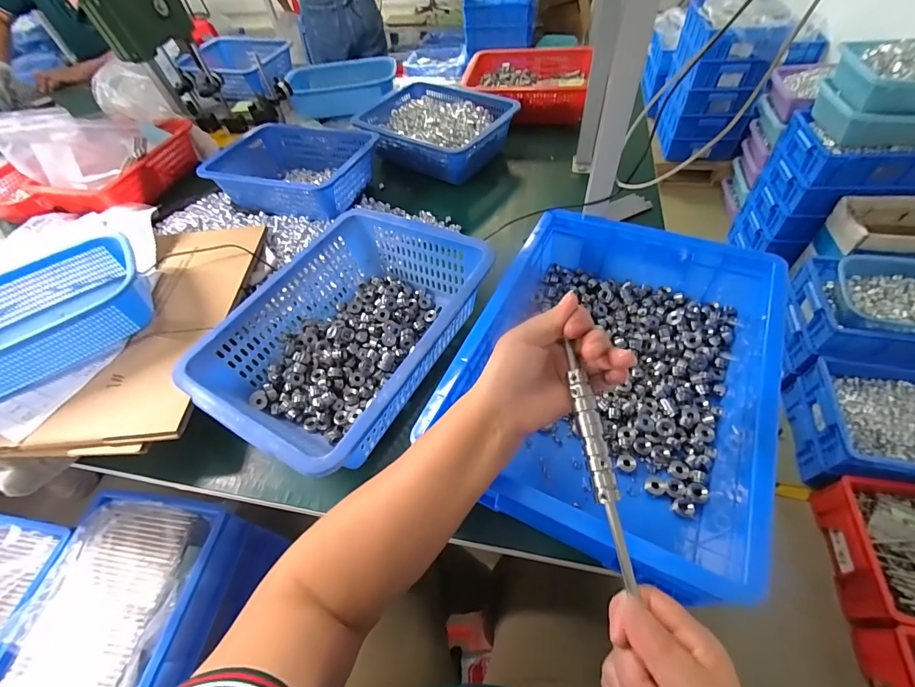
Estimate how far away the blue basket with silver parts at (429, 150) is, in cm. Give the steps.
Opposite edges: (362, 114), (494, 157)
Real size ≈ 31.3 cm
Size in the image = sqrt((494 - 362)^2 + (157 - 114)^2) = 139 px
Focal length ≈ 390 px
Depth = focal length * real size / size in the image = 390 * 31.3 / 139 = 87.8 cm
